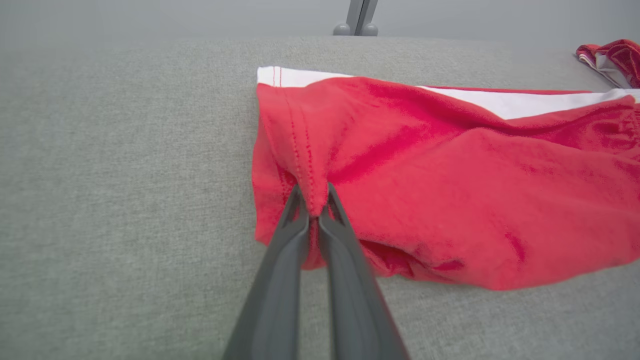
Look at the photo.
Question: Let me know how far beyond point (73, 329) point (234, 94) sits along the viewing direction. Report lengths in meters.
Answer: 0.091

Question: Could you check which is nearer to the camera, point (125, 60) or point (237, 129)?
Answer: point (237, 129)

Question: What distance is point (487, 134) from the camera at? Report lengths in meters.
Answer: 0.181

